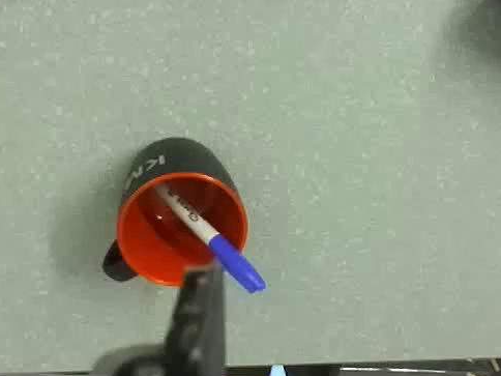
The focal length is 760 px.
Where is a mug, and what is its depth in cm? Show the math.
Position in the image: (181, 155)
Endpoints: (165, 286), (202, 144)
Size in the image = sqrt((202 - 165)**2 + (286 - 144)**2) = 147 px
Actual size ~ 10.4 cm
Distance = focal length * actual size / size in the image = 760 * 10.4 / 147 = 53.8 cm
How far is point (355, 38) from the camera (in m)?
0.562
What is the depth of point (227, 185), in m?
0.512
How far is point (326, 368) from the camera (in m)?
0.770
